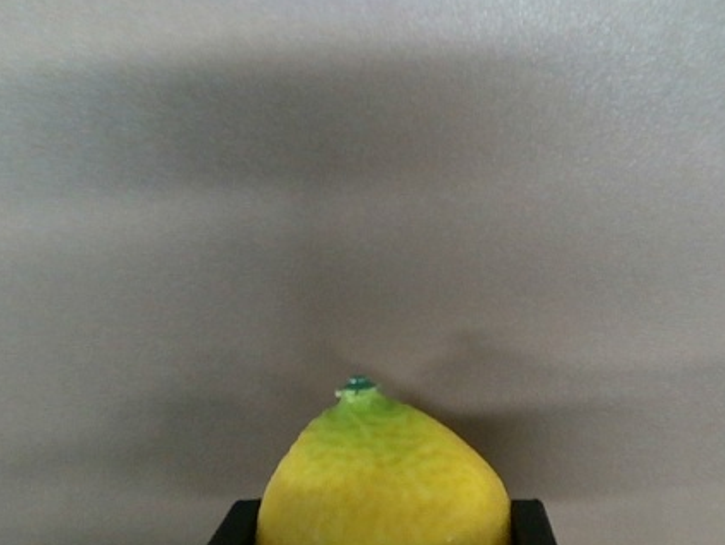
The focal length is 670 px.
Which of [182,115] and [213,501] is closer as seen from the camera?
[182,115]

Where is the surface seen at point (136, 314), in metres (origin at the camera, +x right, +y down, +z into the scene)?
(-0.059, 0.011, 0.181)

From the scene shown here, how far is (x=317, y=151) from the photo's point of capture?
0.162 m

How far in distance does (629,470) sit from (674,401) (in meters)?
0.023

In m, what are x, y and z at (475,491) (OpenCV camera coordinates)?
(0.024, 0.046, 0.138)

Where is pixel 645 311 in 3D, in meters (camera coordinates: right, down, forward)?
(0.072, 0.010, 0.161)

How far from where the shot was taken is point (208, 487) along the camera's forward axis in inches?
7.64

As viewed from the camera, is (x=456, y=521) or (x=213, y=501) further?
(x=213, y=501)

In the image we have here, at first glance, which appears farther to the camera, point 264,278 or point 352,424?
point 264,278

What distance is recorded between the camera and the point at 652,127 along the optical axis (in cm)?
14.9

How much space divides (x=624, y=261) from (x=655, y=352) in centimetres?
2.6

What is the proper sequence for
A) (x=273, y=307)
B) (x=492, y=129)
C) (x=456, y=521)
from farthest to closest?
(x=273, y=307), (x=492, y=129), (x=456, y=521)

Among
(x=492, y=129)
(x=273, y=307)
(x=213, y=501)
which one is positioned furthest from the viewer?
(x=213, y=501)

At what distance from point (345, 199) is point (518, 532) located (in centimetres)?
8.6

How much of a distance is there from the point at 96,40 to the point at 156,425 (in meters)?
0.101

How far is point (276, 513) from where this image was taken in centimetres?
13.7

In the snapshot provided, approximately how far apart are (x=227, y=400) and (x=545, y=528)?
0.301 feet

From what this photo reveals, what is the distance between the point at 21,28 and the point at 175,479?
0.123m

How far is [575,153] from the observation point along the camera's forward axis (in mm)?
153

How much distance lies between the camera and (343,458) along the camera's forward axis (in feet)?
0.459

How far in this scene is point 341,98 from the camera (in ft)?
0.515

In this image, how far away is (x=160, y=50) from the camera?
0.160 metres

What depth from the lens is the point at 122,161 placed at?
169 mm
